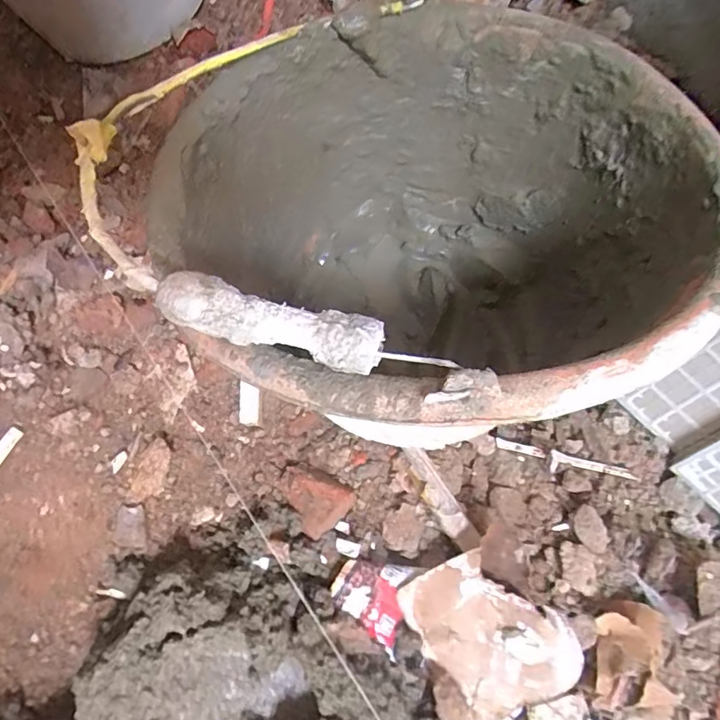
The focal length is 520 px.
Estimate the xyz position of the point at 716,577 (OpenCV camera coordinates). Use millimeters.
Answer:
(241, 147, 362)

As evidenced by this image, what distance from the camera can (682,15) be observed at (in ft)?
1.729

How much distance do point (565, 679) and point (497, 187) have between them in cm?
34.2

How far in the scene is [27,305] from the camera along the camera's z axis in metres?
0.453

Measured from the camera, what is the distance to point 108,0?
0.464 metres

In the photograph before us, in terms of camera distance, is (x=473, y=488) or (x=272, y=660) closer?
(x=272, y=660)

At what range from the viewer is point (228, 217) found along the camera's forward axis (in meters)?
0.309

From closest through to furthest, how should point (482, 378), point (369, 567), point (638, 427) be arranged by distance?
point (482, 378), point (369, 567), point (638, 427)

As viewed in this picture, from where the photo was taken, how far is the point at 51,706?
0.355 meters

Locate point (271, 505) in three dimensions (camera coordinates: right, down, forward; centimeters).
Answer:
(-6.8, 11.0, 39.4)

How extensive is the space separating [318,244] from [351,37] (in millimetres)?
157

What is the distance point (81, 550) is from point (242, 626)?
151mm

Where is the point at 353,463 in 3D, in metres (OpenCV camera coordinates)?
(-0.005, 0.082, 0.415)

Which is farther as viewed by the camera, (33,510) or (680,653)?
(33,510)

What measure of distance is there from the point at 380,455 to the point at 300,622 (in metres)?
0.132

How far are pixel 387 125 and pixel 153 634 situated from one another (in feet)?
1.219

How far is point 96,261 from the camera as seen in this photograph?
0.451 metres

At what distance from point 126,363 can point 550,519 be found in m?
0.367

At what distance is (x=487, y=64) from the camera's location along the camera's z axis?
1.037 feet

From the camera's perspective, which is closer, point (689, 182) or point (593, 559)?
point (689, 182)

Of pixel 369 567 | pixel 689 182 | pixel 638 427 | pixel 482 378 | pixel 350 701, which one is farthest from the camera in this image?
pixel 638 427

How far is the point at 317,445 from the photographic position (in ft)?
1.362

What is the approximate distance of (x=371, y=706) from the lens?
32.9 cm
